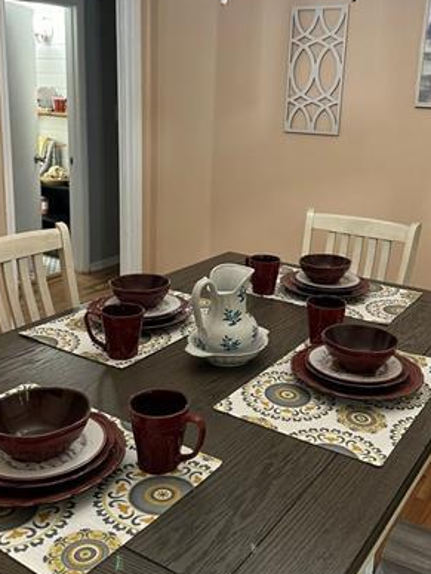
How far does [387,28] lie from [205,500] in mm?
2330

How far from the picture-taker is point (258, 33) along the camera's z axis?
292 centimetres

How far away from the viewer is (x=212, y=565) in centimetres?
80

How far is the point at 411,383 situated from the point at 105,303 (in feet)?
2.58

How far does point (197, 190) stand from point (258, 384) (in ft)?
7.41

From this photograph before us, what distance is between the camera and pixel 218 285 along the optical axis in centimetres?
135

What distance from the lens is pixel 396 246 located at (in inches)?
111

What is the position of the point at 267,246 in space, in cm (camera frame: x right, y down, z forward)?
(28, -21, 320)

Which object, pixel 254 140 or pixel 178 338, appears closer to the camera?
pixel 178 338

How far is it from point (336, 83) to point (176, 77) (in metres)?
0.95

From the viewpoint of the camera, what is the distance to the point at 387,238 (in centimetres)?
214

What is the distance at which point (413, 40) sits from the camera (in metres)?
2.52

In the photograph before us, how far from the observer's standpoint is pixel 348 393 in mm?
1182

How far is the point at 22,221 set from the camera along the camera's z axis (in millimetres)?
4319

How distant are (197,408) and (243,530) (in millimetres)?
322

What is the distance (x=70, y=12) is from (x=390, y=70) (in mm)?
2487

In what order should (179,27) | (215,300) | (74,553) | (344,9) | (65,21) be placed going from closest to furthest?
(74,553)
(215,300)
(344,9)
(179,27)
(65,21)

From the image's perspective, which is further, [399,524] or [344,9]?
[344,9]

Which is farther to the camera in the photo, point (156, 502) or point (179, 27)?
point (179, 27)

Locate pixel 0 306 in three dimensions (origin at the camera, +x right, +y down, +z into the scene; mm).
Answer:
(-591, 50, 1718)

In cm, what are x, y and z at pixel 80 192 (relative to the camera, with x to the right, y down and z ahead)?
(-99, -70, 447)

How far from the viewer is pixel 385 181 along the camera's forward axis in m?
2.74

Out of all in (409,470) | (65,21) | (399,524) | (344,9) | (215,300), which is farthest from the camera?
(65,21)
